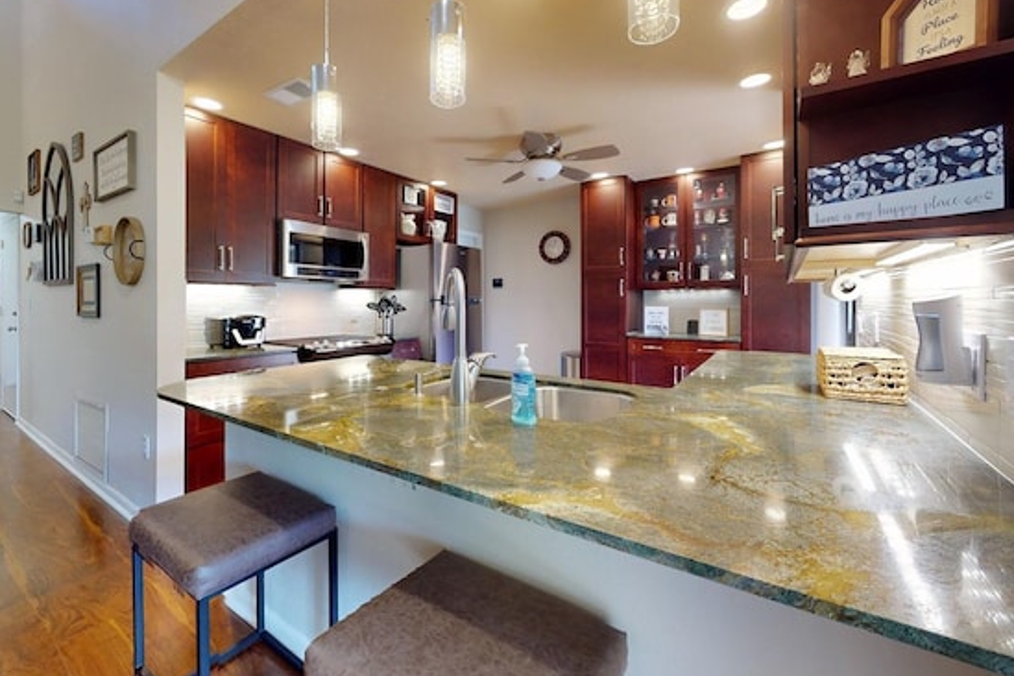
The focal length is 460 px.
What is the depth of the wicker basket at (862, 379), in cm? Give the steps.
Edge pixels: (815, 369), (909, 378)
Physical size ≈ 27.7 cm
Size in the image = √((909 - 815)² + (378 - 369)²) = 94 px
Distance = focal length × physical size / size in the image = 460 × 27.7 / 94 = 135.6 cm
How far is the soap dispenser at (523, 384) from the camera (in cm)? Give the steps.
Edge pixels: (522, 343), (524, 426)
Physical size ≈ 20.5 cm
Size in the image = √((524 - 522)² + (426 - 343)²) = 83 px
Distance = focal length × physical size / size in the image = 460 × 20.5 / 83 = 113.6 cm
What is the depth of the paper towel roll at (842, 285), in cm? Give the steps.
Edge pixels: (828, 287), (861, 287)
Physical size ≈ 13.4 cm
Size in the image = 861 - 828 = 33 px
Distance = focal length × physical size / size in the image = 460 × 13.4 / 33 = 186.8 cm
